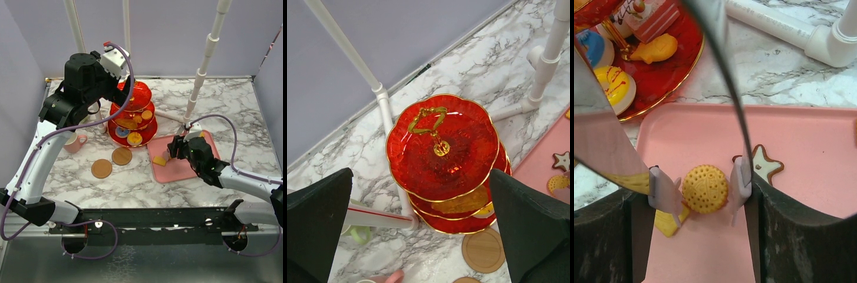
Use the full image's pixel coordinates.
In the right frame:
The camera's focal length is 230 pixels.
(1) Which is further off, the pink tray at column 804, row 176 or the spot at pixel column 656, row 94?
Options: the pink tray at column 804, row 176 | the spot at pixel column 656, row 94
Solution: the spot at pixel column 656, row 94
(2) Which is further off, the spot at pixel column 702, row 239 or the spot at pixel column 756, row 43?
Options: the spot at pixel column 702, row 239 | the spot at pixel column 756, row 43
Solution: the spot at pixel column 756, row 43
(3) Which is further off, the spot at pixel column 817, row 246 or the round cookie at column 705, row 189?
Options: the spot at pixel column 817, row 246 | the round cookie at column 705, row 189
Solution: the round cookie at column 705, row 189
